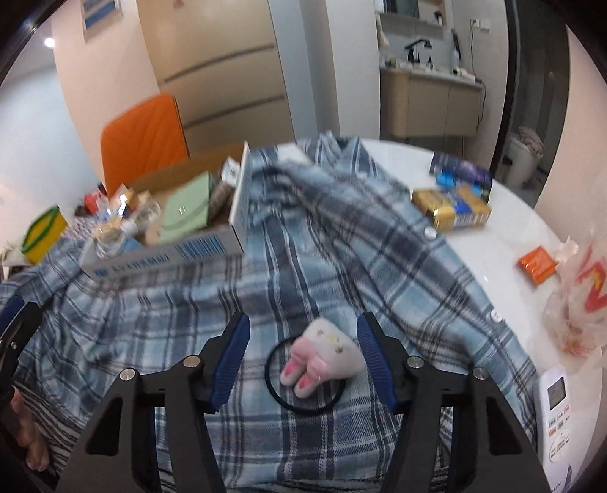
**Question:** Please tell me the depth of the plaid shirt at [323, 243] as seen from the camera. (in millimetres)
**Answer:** I'd estimate 213mm.

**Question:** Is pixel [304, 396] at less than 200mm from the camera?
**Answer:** Yep.

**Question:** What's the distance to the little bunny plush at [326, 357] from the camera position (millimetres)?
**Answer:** It's roughly 124mm from the lens.

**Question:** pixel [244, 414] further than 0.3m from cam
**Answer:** Nope.

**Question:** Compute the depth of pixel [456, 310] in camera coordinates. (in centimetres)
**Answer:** It's about 12.6cm away.

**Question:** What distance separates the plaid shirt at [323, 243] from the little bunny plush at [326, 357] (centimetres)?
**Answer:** That's roughly 11.3cm.

